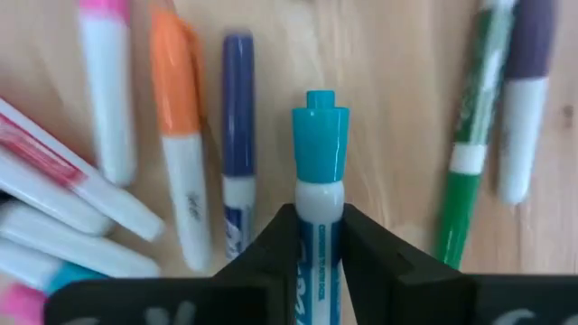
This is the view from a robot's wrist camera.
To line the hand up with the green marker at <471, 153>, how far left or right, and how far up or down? Right: 2.3 in, up: 0.8 in.
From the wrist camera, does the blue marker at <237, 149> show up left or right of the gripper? Left.
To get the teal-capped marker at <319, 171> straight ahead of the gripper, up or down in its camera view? Up.
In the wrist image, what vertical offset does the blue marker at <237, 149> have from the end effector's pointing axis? Up: 1.0 in.
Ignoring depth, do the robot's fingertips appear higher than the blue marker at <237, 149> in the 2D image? No.
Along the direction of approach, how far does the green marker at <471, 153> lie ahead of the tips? Approx. 0.3 in.
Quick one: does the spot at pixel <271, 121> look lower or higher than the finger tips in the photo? Higher.
